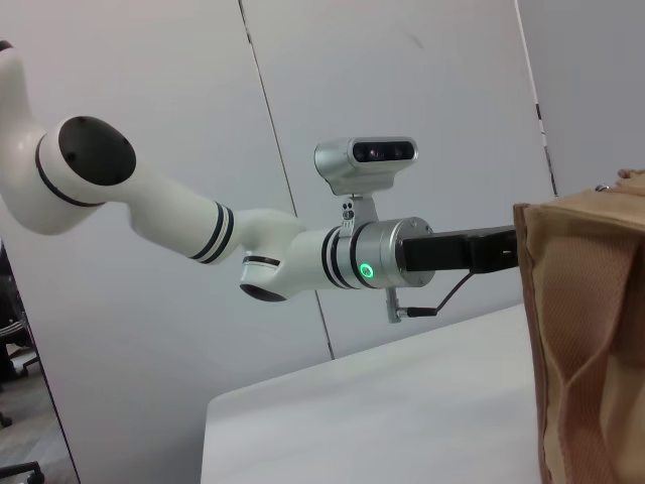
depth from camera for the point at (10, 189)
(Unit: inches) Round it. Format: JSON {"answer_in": 20}
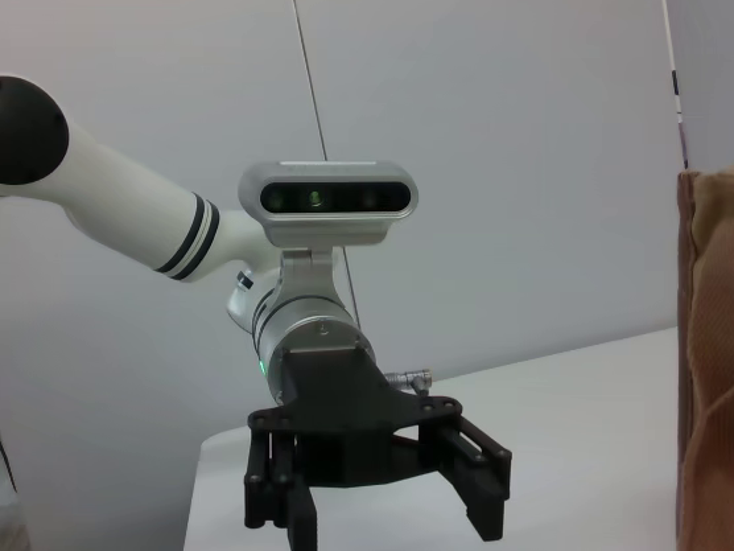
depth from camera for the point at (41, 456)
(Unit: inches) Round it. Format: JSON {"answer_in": 34}
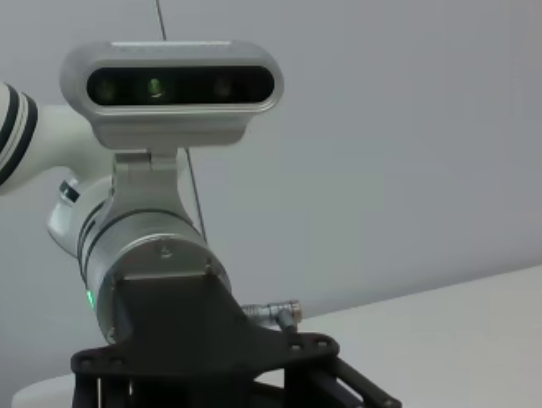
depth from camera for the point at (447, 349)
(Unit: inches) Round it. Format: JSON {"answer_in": 31}
